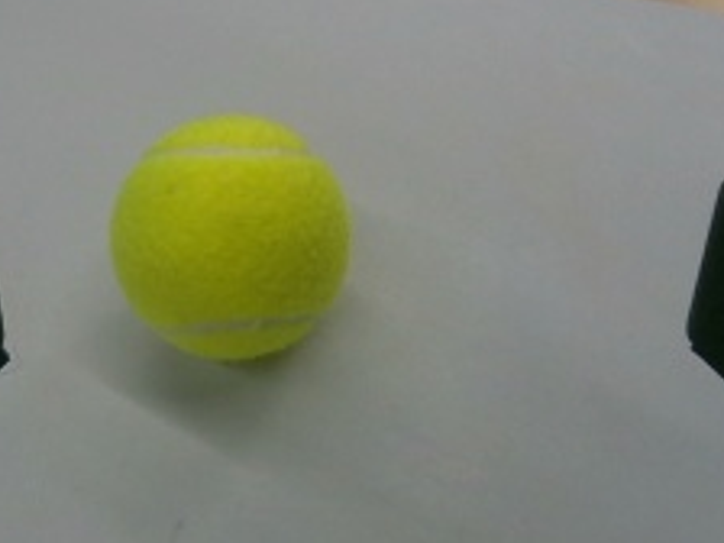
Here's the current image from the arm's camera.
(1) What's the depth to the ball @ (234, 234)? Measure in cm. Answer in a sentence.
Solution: Looking through the camera, the ball @ (234, 234) is about 16.8 centimeters away.
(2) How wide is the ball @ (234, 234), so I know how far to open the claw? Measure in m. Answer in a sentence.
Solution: The ball @ (234, 234) has a width of 0.062 meters.
